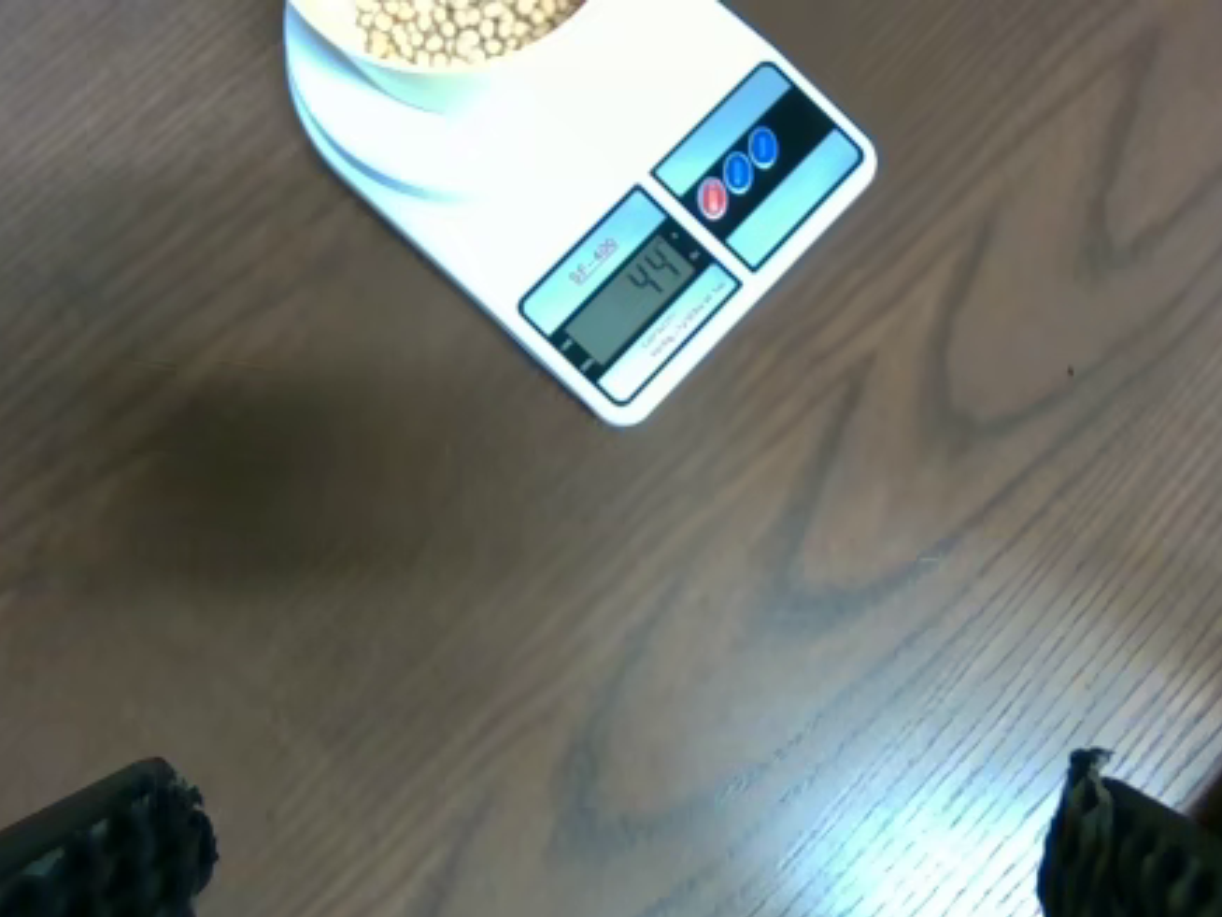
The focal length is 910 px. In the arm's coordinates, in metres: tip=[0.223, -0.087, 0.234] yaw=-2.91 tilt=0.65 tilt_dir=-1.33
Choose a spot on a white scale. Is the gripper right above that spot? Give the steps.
White scale: at (615, 197)
Spot straight below the gripper: (632, 725)
Offset right in the image: about -0.009 m
Offset up in the image: about 0.193 m
Image right, in the arm's axes = (cos(yaw), sin(yaw)) = (cos(-2.91), sin(-2.91)) = (-0.973, -0.230)
Image up, in the arm's axes = (-sin(yaw), cos(yaw)) = (0.230, -0.973)
Move = offset right * image right + offset up * image up = -0.009 * (-0.973, -0.230) + 0.193 * (0.230, -0.973) = (0.053, -0.186) m
New position = tip + move = (0.223, -0.087) + (0.053, -0.186) = (0.276, -0.273) m
Distance to move = sqrt(0.053^2 + (-0.186)^2) = 0.193 m
Lined up (within 0.02 m)? 0.193 >= 0.02, so no
